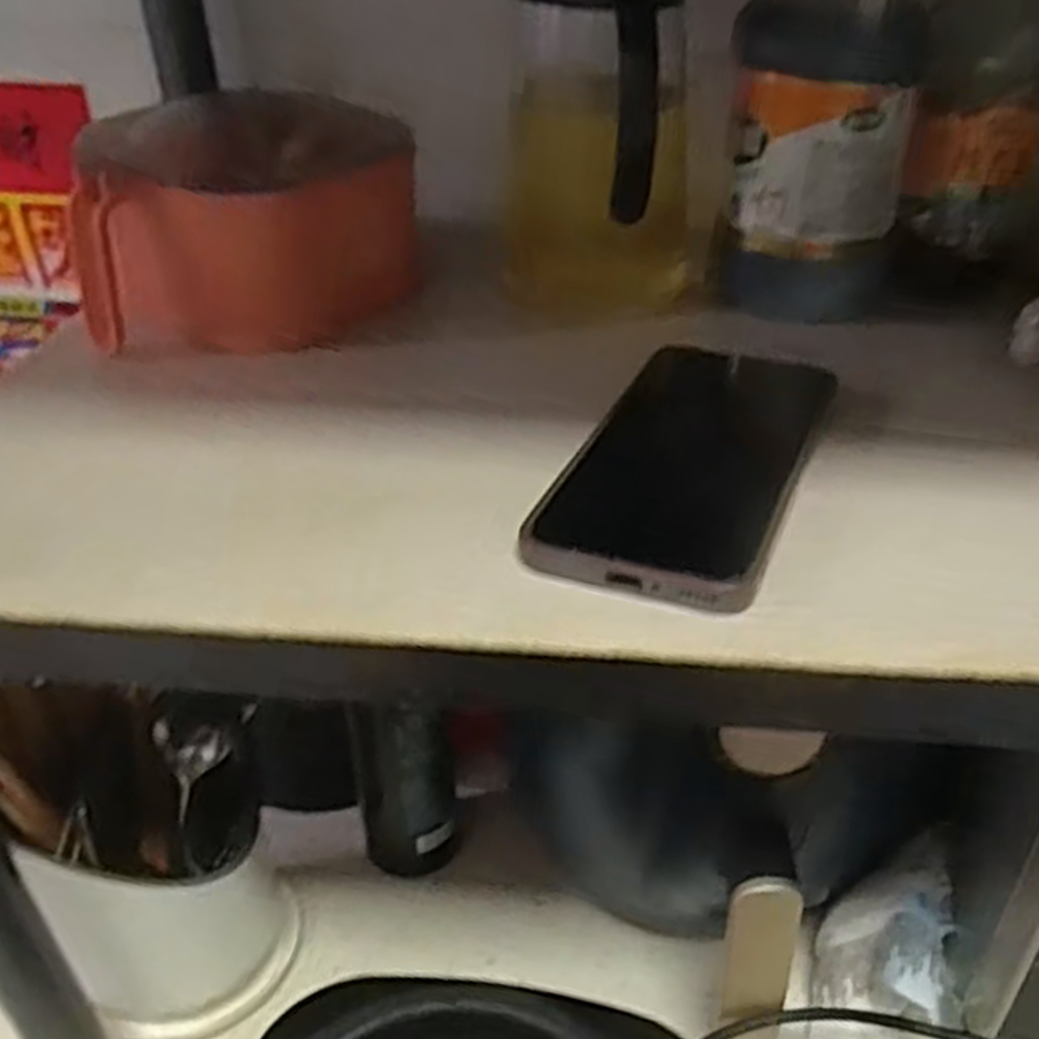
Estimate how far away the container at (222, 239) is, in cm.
47.3
